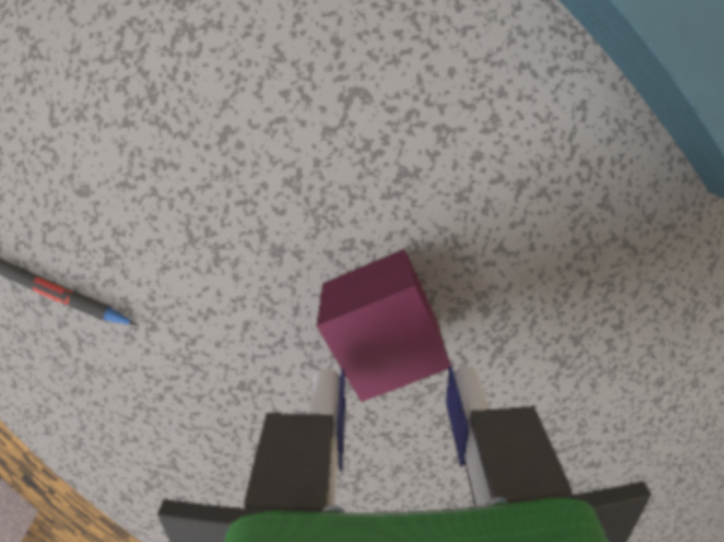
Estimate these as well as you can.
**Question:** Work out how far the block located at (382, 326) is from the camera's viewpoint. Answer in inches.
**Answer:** 6.6 inches

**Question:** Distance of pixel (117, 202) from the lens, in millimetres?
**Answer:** 184 millimetres

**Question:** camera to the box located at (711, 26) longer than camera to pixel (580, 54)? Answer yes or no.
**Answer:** no

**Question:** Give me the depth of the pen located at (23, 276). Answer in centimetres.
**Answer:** 19.0 centimetres

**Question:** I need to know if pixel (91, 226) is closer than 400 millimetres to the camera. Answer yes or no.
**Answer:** yes

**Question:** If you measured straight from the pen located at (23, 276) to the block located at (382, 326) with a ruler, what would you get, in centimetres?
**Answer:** 16.7 centimetres

